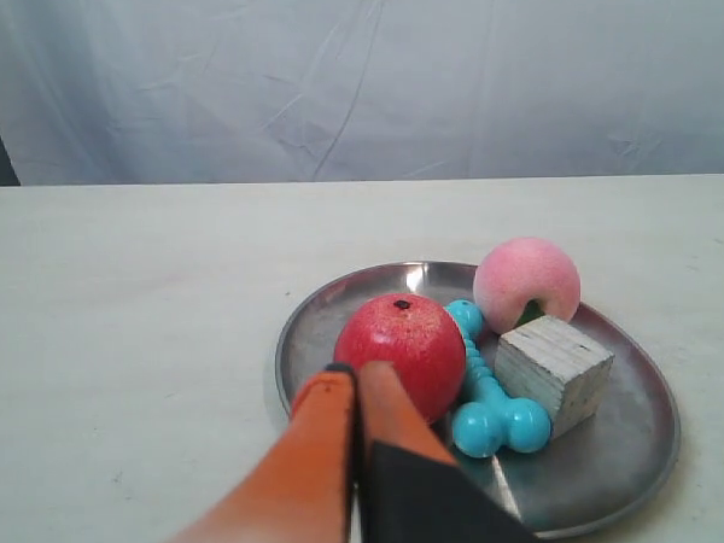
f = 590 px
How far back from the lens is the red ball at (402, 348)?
33.5 centimeters
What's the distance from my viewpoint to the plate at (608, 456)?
35.5 centimeters
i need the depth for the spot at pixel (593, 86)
84.1 centimeters
